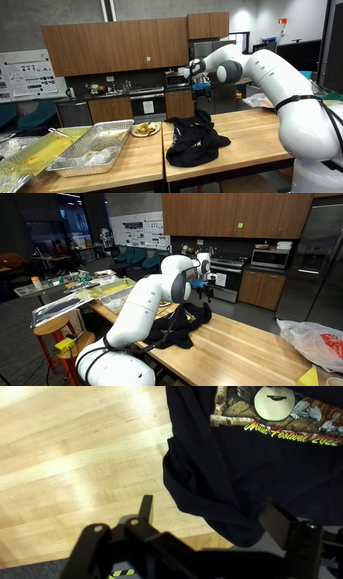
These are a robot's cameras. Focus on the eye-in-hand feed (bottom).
### In terms of depth, which comes first from the camera: the black t-shirt seen at (270, 469) or the table seen at (80, 452)?
black t-shirt

### Distance of the point at (281, 458) from the lens in millimeters? Digits only.
289

### Does the point at (194, 506) sit beyond the 500 mm mark from the camera? Yes or no?
No.

### Distance of the point at (292, 408) from the lens in millimeters? Digits only.
271

### How far back from the lens is the point at (174, 557) in millimeters? Digits only.
83

### What's the camera depth reading for the point at (128, 462) in millimeters? Digits only.
340

